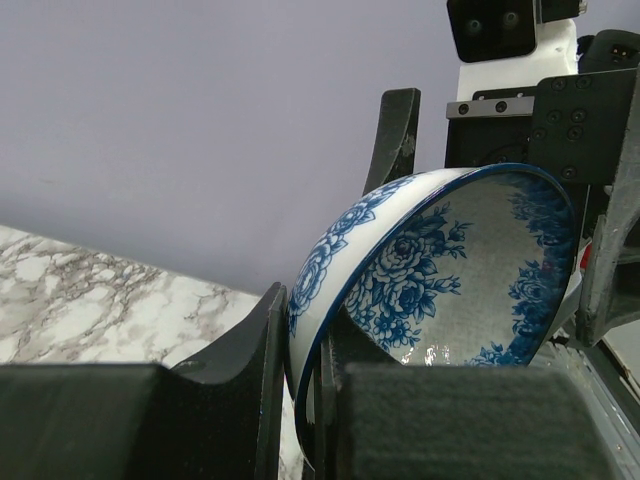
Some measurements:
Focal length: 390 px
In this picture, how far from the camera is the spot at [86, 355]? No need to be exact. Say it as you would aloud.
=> Four hundred eighty-four millimetres.
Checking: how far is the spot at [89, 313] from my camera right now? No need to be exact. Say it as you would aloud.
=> Five hundred thirty-five millimetres.
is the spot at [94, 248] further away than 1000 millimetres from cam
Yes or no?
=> No.
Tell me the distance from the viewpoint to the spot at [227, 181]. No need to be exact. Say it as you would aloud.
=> Six hundred eight millimetres.
